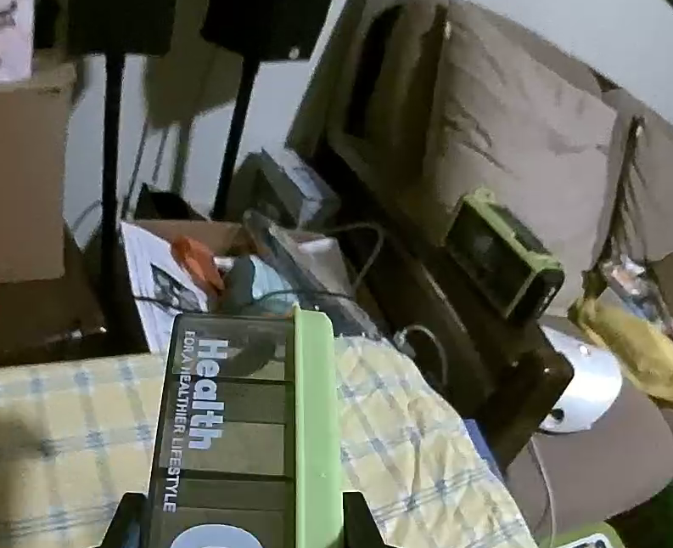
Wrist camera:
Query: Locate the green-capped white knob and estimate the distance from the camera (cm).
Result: not in frame
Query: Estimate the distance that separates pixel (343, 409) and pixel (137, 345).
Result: 28.5 cm
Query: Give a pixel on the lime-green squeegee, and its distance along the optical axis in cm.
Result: not found
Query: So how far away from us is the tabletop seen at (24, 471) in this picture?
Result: 22.3 cm
